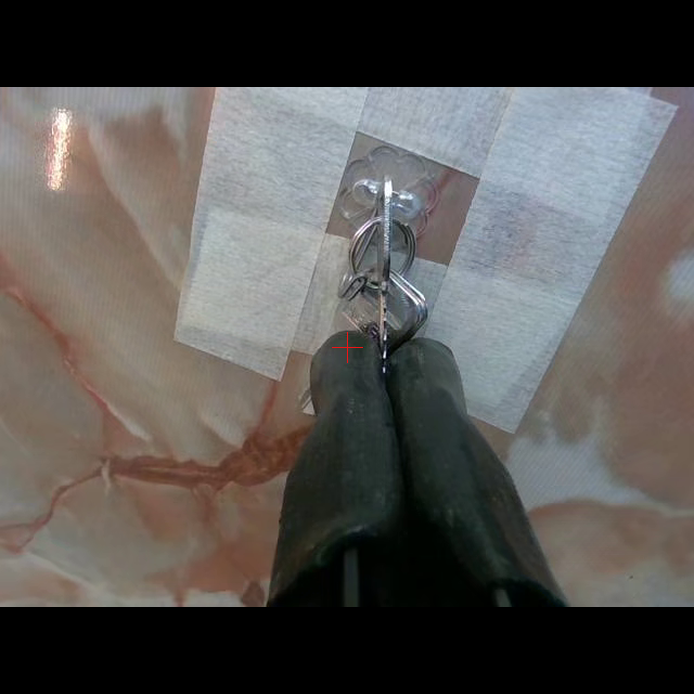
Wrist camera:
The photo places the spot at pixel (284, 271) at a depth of 11 cm.
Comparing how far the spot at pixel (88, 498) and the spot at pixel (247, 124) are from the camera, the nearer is the spot at pixel (247, 124).
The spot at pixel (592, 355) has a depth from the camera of 11 cm.
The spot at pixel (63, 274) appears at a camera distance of 12 cm.
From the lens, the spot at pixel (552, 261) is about 10 cm away.
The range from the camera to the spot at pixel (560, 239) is 10 cm.
